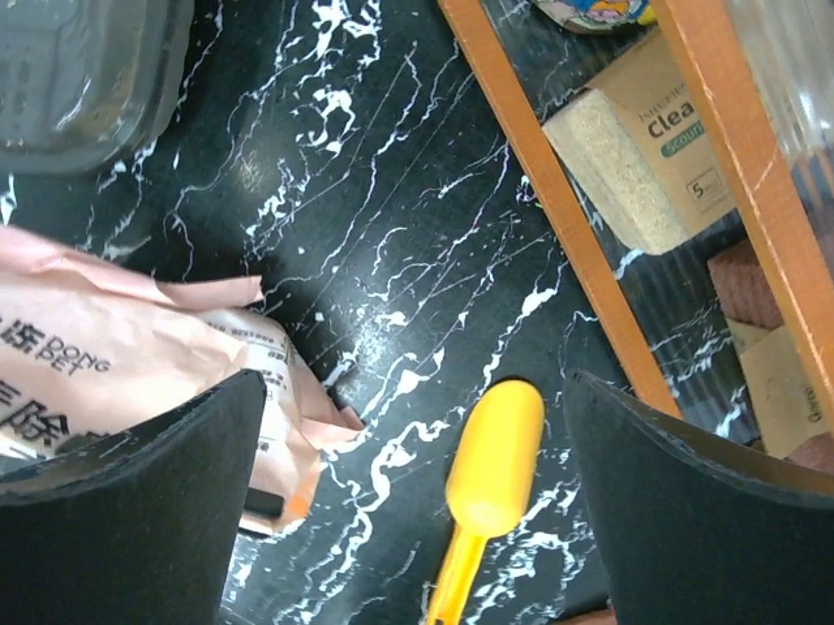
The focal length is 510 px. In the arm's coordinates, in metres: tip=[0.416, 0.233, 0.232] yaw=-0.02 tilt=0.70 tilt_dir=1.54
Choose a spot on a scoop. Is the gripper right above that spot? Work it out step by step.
Scoop: at (493, 469)
Going straight down, the gripper lands at: (419, 294)
Gap right in the picture ≈ 0.050 m
Gap up in the picture ≈ -0.121 m
Picture right, in the arm's axes = (cos(yaw), sin(yaw)) = (cos(-0.02), sin(-0.02)) = (1.000, -0.020)
Picture up, in the arm's axes = (-sin(yaw), cos(yaw)) = (0.020, 1.000)
Move = gap right × picture right + gap up × picture up = 0.050 × (1.000, -0.020) + (-0.121) × (0.020, 1.000) = (0.048, -0.122) m
Goal = tip + move = (0.416, 0.233) + (0.048, -0.122) = (0.464, 0.111) m
Length of the move = √(0.048² + (-0.122)²) = 0.131 m
Lined up (within 0.02 m)? 0.131 ≥ 0.02, so no
